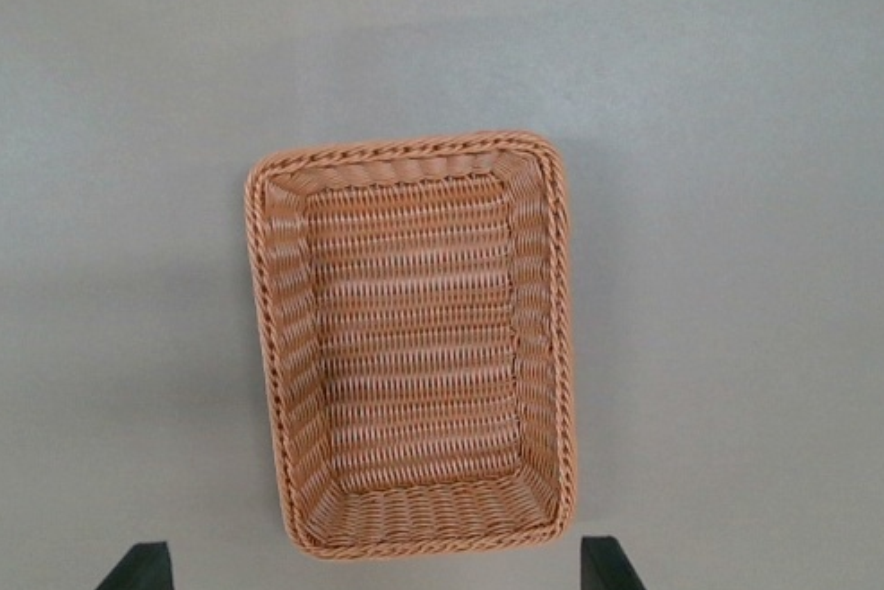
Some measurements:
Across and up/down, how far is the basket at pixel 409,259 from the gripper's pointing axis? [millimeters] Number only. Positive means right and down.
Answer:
[3, -43]
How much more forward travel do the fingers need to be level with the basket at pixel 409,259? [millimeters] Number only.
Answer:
441
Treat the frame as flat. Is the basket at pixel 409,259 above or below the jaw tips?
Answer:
above
